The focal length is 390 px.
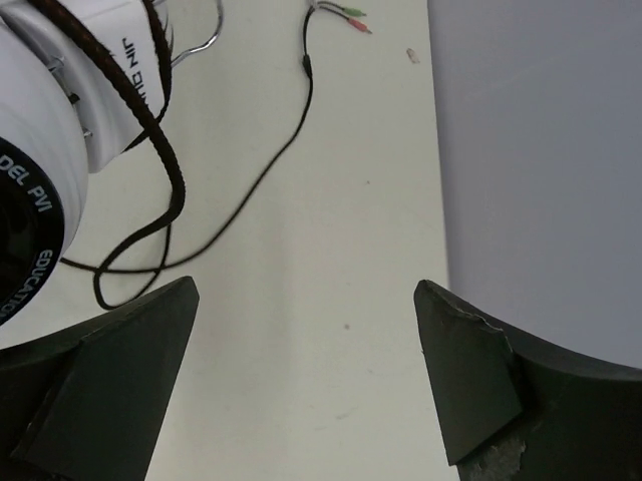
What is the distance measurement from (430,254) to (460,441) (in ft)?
1.78

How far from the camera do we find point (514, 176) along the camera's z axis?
22.47 inches

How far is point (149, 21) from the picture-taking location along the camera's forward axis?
0.12m

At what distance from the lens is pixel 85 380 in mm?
81

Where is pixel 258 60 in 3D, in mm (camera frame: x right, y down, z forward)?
(-78, -231, 486)

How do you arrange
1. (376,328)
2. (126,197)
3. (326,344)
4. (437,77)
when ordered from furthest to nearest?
1. (437,77)
2. (376,328)
3. (326,344)
4. (126,197)

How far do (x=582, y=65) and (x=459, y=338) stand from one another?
561 millimetres

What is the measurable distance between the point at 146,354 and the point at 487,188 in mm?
596

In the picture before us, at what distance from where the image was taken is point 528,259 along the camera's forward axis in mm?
549

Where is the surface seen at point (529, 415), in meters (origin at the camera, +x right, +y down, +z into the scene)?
(0.037, 0.030, 0.070)

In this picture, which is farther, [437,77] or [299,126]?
[437,77]

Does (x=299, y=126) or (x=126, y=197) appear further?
(x=299, y=126)

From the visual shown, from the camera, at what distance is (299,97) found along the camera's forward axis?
0.52m

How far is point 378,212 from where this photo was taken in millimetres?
572

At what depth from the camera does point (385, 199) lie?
584mm

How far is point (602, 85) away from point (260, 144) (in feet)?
1.41

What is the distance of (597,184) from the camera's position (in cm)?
48.2

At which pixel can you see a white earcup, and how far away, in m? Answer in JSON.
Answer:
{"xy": [41, 130], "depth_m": 0.094}
